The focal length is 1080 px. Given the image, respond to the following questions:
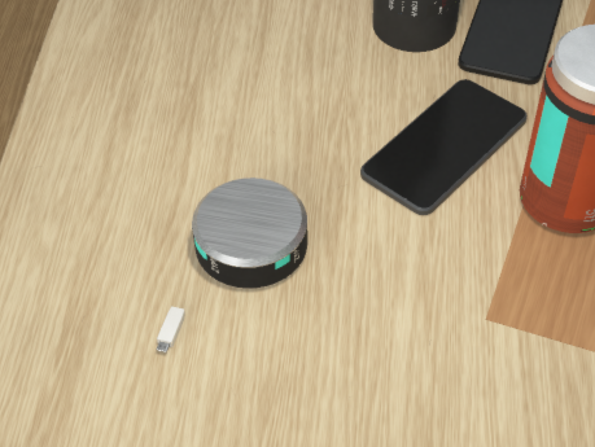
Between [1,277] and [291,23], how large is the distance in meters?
0.356

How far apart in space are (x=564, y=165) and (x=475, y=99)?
6.25 inches

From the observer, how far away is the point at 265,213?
79.1 cm

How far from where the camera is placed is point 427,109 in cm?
89.5

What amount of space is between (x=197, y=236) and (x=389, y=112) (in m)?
0.220

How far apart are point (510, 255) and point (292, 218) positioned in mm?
167

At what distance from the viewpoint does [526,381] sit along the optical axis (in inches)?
29.05

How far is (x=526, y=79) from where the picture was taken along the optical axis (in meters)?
0.918

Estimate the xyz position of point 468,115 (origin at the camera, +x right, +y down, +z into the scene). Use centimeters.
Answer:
(14.1, -8.9, 88.9)

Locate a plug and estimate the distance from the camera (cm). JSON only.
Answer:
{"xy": [170, 329], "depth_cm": 76.0}

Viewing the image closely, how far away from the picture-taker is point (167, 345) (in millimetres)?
755

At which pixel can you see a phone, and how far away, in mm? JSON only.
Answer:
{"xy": [443, 147], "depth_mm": 867}

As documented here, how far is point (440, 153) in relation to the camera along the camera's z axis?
33.96 inches

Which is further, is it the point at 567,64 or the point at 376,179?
the point at 376,179

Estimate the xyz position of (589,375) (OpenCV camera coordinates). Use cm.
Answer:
(20.1, 10.5, 74.0)

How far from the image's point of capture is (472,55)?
3.070ft

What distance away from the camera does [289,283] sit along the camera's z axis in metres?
0.794

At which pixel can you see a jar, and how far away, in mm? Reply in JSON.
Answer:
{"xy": [587, 127], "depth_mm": 726}
